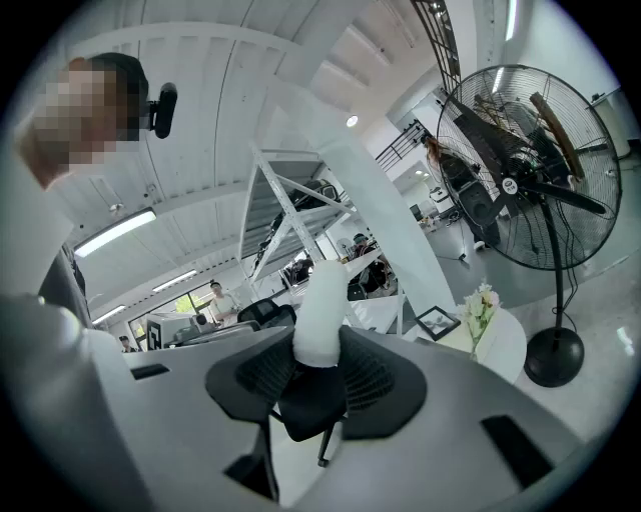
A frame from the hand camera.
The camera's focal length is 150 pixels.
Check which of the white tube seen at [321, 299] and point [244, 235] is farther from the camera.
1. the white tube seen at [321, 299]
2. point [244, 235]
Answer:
2
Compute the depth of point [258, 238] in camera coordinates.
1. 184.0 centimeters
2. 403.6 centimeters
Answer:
1
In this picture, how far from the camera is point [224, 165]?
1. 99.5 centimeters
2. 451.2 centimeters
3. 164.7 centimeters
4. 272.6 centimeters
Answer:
3
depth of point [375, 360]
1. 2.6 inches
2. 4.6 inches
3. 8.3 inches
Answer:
1
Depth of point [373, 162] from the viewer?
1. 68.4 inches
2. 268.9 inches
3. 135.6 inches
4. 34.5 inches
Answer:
4
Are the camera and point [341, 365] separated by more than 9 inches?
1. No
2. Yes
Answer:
1
